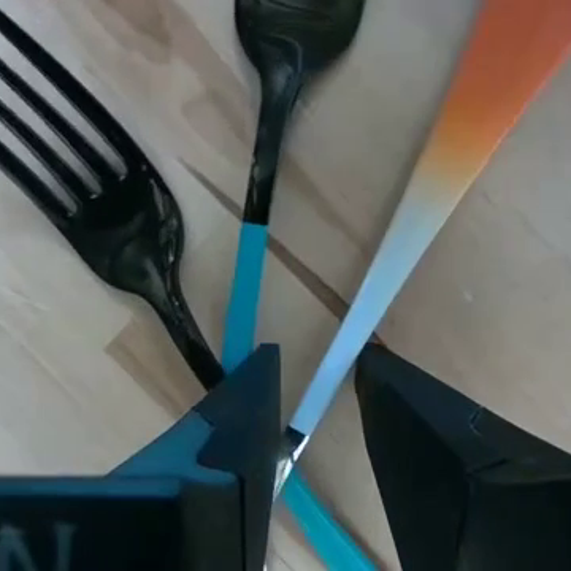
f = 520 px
From the camera's view, which side of the dark-tined fork @ (49, 151), left or right, is farther from the gripper? Answer: left
If this photo were rotated 180 degrees, would the orange-handled utensil @ (500, 72) end up to the right or left of the dark-tined fork @ (49, 151)? Answer: left
